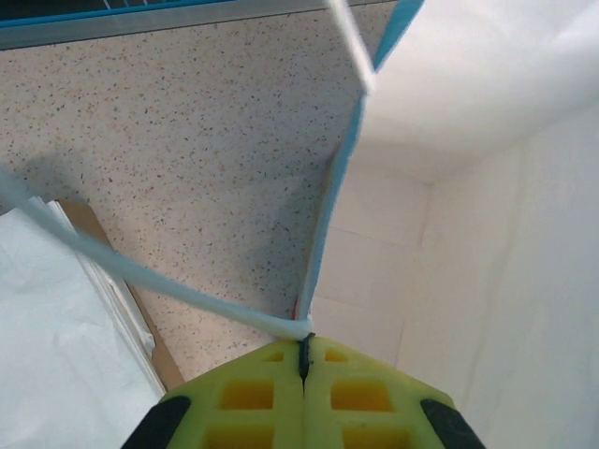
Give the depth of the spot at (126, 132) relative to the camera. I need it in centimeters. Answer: approximately 35.0cm
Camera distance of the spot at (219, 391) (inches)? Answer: approximately 2.6in
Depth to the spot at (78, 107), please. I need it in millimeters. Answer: approximately 346mm
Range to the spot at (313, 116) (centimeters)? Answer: approximately 37.4cm
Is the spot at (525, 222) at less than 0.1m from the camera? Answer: no
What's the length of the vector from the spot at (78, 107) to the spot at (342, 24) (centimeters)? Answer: approximately 28.0cm
